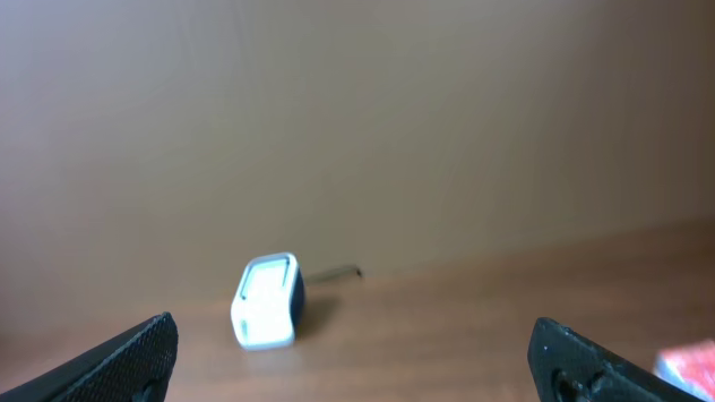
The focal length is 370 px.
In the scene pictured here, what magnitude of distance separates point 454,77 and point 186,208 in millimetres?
518

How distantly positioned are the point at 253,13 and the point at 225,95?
0.449ft

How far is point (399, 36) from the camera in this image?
55.1 centimetres

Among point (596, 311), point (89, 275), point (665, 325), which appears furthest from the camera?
point (89, 275)

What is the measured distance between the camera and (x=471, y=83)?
1.839ft

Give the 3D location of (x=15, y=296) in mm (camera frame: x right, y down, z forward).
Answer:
(-732, 203, 771)

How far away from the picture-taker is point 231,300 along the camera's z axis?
70.3 centimetres

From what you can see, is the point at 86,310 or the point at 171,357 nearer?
the point at 171,357

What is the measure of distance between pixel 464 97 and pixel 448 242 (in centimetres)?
24.2

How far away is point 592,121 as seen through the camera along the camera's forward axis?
0.558 m

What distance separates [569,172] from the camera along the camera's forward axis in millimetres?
583

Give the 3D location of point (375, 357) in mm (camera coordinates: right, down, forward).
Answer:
(21, 192, 451)

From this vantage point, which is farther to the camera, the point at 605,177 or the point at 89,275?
the point at 89,275

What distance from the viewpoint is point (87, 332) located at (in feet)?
2.359

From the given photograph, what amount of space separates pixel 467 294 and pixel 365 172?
0.249 m

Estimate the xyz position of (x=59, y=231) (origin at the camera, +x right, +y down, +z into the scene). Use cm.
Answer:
(-59.2, 6.1, 71.4)

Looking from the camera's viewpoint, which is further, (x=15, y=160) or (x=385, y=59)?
(x=15, y=160)

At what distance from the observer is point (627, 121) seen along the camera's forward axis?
1.816 feet

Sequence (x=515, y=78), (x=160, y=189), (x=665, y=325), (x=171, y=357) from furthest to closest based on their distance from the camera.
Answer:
(x=160, y=189) → (x=515, y=78) → (x=665, y=325) → (x=171, y=357)

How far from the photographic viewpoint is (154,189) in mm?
666

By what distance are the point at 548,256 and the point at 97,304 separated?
2.857 ft

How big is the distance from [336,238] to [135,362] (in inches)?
22.86

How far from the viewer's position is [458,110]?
0.574 metres
